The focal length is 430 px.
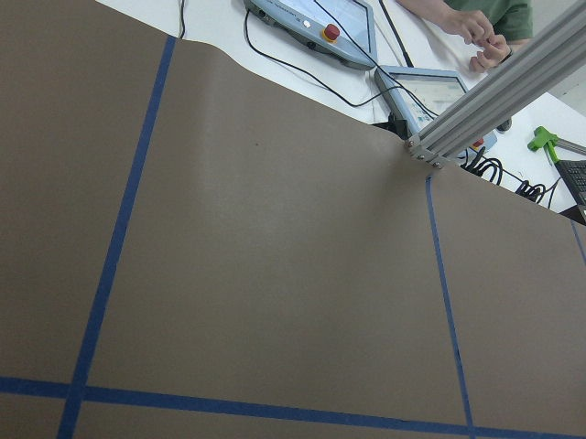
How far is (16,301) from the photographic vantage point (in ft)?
0.99

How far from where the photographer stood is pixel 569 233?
80.2 cm

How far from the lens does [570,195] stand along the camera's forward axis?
3.746ft

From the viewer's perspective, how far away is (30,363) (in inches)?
11.46

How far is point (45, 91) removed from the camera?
0.39 metres

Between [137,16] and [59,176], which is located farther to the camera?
[137,16]

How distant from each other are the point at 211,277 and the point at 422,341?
257 mm

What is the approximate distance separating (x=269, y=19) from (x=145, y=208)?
538mm

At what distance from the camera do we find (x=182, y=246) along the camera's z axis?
38.8 centimetres

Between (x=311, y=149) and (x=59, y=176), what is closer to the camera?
(x=59, y=176)

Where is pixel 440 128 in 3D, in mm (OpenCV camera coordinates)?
(206, -131, 595)

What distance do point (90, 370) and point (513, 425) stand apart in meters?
0.47

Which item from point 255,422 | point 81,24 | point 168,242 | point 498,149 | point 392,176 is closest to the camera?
point 255,422

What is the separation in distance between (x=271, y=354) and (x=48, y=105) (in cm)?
30.2

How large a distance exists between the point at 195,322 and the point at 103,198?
0.442 ft

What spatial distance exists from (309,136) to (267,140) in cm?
6.8

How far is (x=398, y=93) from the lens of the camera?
856 mm

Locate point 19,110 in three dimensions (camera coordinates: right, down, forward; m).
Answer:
(-0.238, -0.097, 0.368)

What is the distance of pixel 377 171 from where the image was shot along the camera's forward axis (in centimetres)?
58.6

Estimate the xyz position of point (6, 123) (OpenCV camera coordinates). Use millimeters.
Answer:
(-241, -83, 356)

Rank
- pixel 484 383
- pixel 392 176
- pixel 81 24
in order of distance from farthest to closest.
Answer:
pixel 392 176 → pixel 484 383 → pixel 81 24

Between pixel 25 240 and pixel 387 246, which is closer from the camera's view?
pixel 25 240

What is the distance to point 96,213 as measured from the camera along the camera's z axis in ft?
1.19
